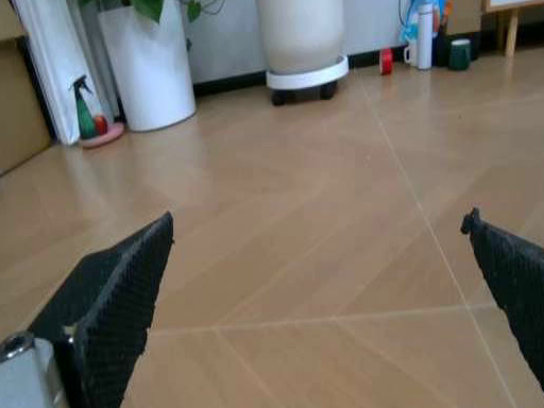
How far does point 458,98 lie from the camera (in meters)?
1.275

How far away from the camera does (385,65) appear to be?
67.59 inches

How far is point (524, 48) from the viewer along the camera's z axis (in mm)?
1650

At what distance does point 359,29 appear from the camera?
1.931 metres

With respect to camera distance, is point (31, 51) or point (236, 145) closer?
point (236, 145)

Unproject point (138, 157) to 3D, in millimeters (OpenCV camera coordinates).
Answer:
(-531, -138, 1400)

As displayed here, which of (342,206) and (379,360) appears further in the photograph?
(342,206)

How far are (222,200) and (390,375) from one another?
0.612 metres

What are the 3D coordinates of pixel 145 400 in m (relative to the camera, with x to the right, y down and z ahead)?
(-0.182, 0.211, 0.491)

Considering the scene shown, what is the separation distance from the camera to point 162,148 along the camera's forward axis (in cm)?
145.1

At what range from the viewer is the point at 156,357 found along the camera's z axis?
0.552 meters

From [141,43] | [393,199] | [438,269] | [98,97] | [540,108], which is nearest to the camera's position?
[438,269]

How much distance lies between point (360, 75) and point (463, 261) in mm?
1383

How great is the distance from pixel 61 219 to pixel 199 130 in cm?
66.1

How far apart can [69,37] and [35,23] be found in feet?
0.434

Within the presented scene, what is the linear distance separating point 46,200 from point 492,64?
1.884m

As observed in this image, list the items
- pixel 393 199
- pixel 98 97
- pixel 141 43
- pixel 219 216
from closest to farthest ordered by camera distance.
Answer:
pixel 393 199 < pixel 219 216 < pixel 141 43 < pixel 98 97

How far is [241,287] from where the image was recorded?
64.6 cm

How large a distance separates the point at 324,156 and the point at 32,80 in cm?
154.4

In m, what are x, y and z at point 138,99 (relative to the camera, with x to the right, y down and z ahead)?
(-0.626, -0.368, 1.655)

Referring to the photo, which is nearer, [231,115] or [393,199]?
[393,199]

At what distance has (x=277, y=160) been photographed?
1109 mm

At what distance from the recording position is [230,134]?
1426 millimetres
